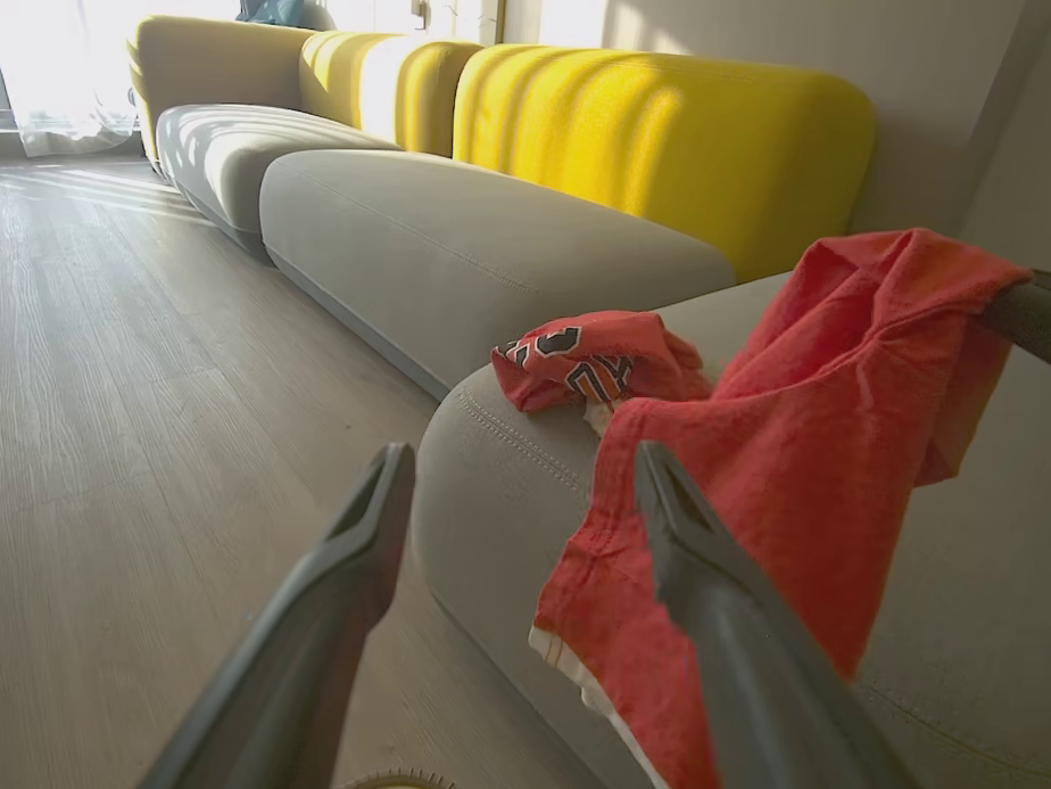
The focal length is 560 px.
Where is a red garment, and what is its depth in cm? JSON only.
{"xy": [605, 356], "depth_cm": 42.5}
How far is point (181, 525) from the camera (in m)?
0.789
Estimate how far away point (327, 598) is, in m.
0.075
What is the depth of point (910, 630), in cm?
32.8
